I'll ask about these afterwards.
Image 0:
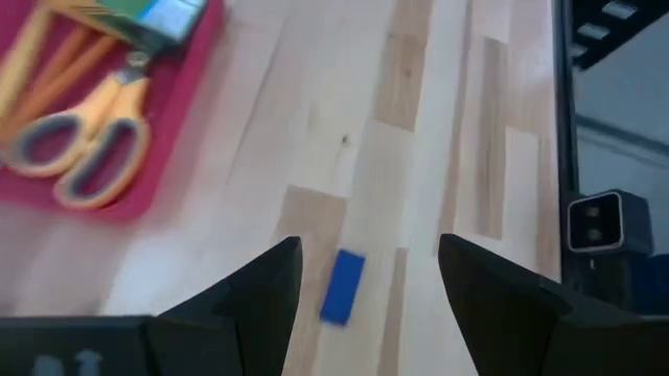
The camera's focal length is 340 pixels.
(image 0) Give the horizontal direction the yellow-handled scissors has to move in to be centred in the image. right
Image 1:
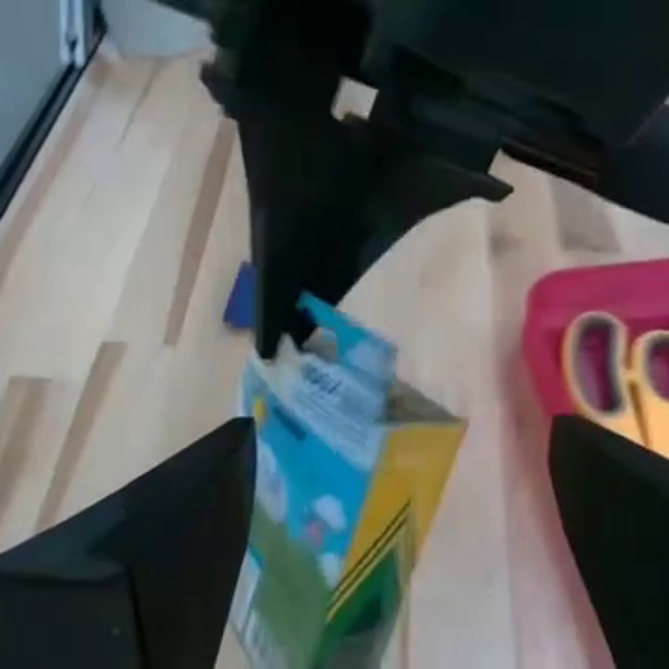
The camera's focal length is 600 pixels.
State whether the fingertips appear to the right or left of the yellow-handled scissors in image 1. left
